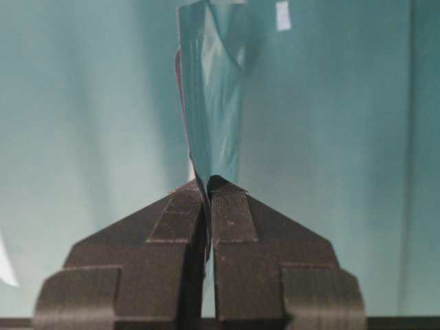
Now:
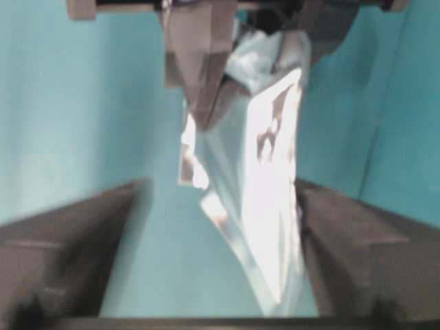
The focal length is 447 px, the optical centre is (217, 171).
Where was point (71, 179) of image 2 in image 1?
[134, 127]
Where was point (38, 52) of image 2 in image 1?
[83, 22]
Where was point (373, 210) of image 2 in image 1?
on the gripper
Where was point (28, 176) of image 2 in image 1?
[100, 132]
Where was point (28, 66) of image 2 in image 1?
[78, 36]
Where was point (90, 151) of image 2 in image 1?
[144, 100]
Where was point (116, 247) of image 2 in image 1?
on the gripper
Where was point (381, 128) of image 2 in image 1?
[418, 16]
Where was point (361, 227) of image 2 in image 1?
on the gripper
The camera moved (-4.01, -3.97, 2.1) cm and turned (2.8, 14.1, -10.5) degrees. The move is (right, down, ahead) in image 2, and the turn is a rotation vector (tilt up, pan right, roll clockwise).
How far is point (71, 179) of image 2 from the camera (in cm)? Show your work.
In image 1: (134, 127)
Lens distortion: small
Without the rotation = (134, 127) rotated by (-2.8, -14.1, 10.5) degrees = (22, 120)
Shift in y = 120 - 179 = -59 px
Pixels from centre = 120 - 171 = -51 px
Depth = (focal length × move down - pixels from centre × move ahead) / shift = (447 × (-3.97) - (-51) × 2.1) / (-59) = (-1774.59 - (-107.1)) / (-59) = -1667.49 / (-59) = 28.3 cm
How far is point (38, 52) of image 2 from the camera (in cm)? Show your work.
In image 1: (83, 22)
Lens distortion: small
Without the rotation = (83, 22) rotated by (-2.8, -14.1, 10.5) degrees = (-13, -3)
Shift in y = -3 - 52 = -55 px
Pixels from centre = -3 - 171 = -174 px
Depth = (focal length × move down - pixels from centre × move ahead) / shift = (447 × (-3.97) - (-174) × 2.1) / (-55) = (-1774.59 - (-365.4)) / (-55) = -1409.19 / (-55) = 25.6 cm
